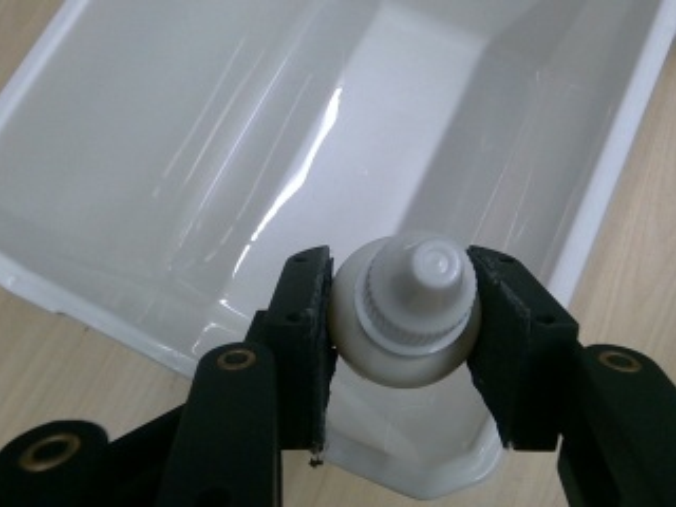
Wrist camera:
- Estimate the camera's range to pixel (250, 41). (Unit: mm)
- 267mm
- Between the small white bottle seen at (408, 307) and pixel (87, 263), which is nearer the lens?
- the small white bottle seen at (408, 307)
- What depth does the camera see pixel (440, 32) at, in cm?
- 28.2cm
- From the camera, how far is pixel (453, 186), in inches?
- 10.4in
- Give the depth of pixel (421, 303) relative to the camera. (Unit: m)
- 0.077m
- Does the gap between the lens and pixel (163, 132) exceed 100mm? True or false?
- true
